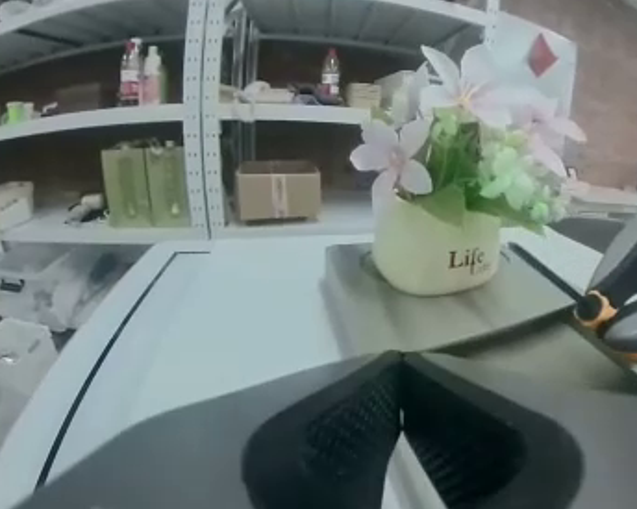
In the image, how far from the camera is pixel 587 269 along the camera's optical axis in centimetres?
33.3

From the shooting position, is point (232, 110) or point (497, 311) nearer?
point (497, 311)

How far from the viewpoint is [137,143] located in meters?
0.94

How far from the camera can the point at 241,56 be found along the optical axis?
119.0cm

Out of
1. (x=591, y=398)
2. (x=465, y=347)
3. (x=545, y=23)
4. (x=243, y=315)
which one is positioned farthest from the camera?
(x=545, y=23)

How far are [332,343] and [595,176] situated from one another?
270.9cm

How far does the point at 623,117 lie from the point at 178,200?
3237 millimetres

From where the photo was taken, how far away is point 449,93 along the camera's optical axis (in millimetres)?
129

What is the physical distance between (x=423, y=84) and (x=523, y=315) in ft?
0.66

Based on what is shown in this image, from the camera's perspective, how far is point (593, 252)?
1.264ft

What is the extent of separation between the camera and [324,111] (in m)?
0.83

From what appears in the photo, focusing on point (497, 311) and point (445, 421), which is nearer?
point (445, 421)

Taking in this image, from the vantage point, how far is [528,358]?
19.7cm

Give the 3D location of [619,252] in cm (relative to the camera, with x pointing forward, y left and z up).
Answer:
(11.0, -18.2, -0.5)

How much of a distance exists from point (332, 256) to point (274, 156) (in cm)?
130.9

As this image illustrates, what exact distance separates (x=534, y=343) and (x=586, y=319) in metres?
0.12

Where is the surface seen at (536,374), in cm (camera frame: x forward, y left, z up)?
(18.0, -17.2, -10.7)

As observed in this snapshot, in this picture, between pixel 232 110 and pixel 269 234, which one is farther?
pixel 269 234

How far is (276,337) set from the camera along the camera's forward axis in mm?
267

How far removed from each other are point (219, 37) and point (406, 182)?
91.5cm

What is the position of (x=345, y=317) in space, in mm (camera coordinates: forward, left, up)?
(240, -22, -54)

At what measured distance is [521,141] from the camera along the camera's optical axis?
0.14 meters

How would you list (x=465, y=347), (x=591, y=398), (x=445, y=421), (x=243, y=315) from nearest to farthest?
(x=591, y=398) → (x=445, y=421) → (x=465, y=347) → (x=243, y=315)
